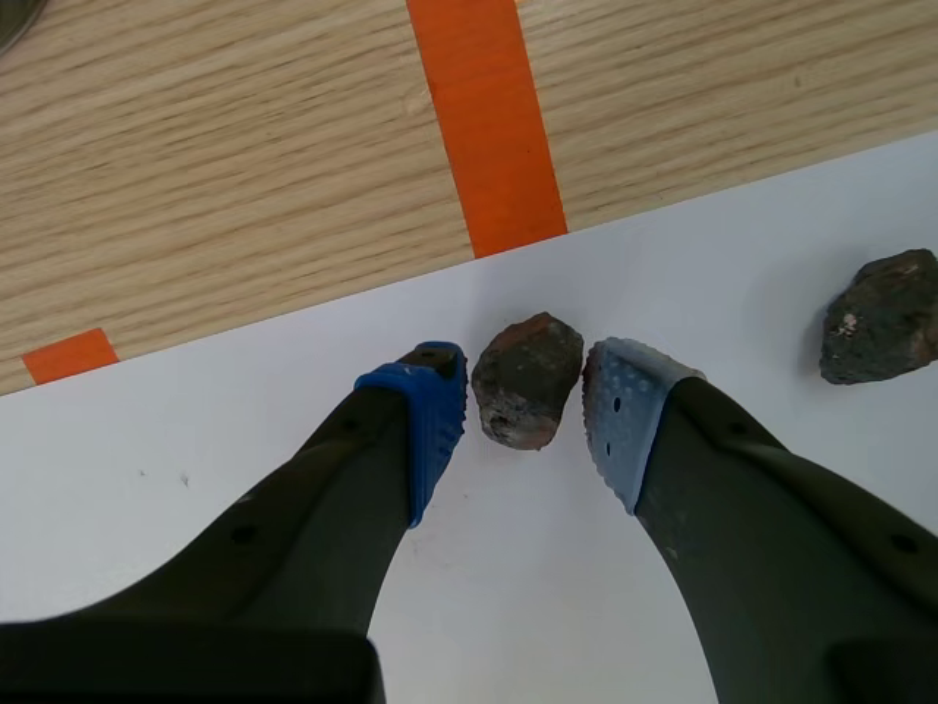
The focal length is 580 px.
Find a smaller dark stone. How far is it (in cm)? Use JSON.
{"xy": [881, 323], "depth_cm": 11.1}
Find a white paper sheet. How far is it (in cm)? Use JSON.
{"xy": [529, 593], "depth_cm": 14.6}
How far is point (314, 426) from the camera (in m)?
0.134
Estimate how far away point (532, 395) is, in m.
0.115
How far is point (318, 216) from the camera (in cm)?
12.2
